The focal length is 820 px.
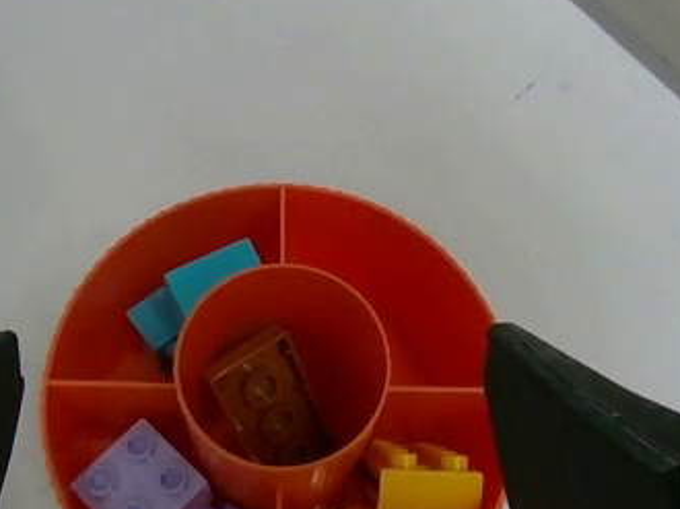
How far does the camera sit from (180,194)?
38.9 cm

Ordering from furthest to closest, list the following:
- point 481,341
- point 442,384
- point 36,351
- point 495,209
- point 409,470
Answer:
point 495,209 → point 36,351 → point 442,384 → point 481,341 → point 409,470

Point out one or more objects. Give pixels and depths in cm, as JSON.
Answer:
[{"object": "orange-red dish", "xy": [439, 254], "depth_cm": 27.6}]

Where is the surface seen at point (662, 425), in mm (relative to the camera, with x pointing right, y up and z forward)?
(37, -20, 98)

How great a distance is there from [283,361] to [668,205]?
0.760ft

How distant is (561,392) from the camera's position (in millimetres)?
111

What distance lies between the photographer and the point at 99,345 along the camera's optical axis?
27.8 centimetres

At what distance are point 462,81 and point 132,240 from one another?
228mm

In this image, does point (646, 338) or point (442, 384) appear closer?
point (442, 384)

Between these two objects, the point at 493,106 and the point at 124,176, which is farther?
the point at 493,106

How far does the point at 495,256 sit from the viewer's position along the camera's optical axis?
1.276ft

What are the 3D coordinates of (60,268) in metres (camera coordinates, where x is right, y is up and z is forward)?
(-0.128, -0.007, 0.365)

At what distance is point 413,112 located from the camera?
425 mm

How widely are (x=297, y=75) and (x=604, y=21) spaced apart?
0.187 metres

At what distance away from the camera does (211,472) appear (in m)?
0.245

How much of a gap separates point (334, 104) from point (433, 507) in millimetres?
233

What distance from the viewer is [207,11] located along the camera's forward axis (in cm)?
44.5

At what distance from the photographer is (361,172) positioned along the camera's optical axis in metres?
0.404
